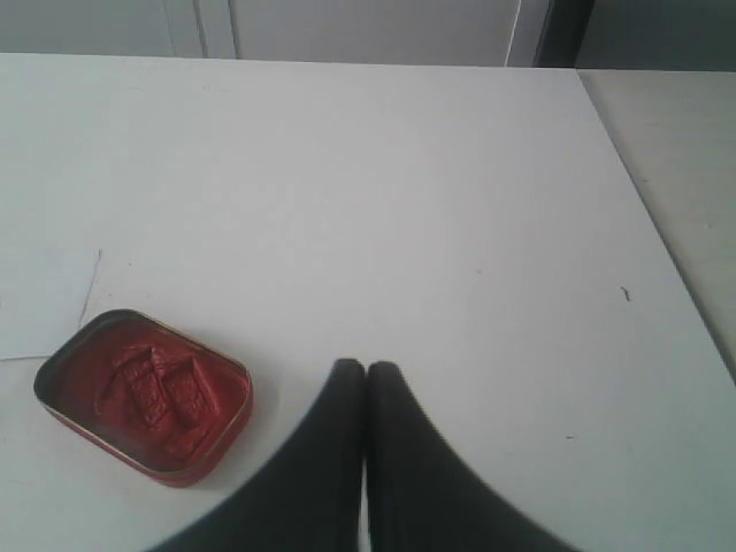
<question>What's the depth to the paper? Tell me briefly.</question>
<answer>The camera is 17.3 in from the paper.</answer>
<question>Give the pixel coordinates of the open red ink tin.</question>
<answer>column 145, row 392</answer>
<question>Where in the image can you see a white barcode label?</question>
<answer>I'd need a view that shows the white barcode label, and this one doesn't.</answer>
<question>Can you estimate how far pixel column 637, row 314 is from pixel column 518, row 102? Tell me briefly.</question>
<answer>About 11.6 in apart.</answer>
